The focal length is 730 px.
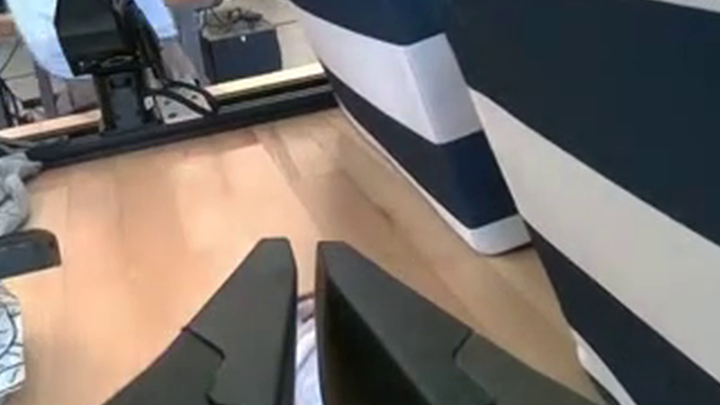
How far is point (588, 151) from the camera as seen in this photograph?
23.2 cm

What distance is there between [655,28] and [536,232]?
18.7 cm

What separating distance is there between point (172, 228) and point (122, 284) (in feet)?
0.283

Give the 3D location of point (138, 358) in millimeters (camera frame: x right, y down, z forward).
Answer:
(-131, 92, 416)

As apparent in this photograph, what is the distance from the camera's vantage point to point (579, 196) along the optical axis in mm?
261

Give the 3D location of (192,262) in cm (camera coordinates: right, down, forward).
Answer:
(-12.3, 4.3, 51.9)

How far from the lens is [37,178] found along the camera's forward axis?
709 millimetres

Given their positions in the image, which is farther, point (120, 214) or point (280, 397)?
point (120, 214)

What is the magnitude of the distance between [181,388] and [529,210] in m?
0.283

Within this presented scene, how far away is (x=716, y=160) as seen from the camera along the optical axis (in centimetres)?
16.8

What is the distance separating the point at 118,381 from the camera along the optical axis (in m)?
0.400

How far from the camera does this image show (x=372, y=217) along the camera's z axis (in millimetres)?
559

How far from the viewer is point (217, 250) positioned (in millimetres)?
531

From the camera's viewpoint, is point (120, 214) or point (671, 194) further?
point (120, 214)

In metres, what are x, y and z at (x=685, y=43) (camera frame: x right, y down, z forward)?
(0.063, -0.032, 0.154)

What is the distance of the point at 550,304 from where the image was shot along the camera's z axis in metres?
0.441

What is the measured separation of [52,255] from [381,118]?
0.258 m

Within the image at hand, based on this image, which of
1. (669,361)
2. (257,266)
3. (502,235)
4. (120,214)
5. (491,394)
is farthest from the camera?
(120,214)

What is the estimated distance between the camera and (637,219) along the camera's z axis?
224mm

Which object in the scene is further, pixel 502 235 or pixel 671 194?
pixel 502 235

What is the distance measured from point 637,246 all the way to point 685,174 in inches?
2.14

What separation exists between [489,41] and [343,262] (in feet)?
0.585

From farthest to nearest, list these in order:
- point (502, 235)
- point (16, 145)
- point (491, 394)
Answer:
point (16, 145) > point (502, 235) > point (491, 394)
